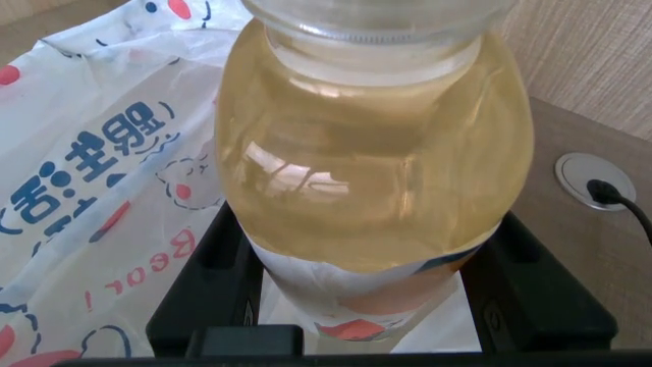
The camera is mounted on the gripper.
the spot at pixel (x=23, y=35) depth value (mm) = 362
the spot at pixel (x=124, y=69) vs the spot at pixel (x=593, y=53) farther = spot at pixel (x=593, y=53)
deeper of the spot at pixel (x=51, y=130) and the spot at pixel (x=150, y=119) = spot at pixel (x=150, y=119)
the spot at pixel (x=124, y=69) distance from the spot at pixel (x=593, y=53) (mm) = 344
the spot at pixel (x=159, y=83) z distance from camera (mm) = 206
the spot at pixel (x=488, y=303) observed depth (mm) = 82
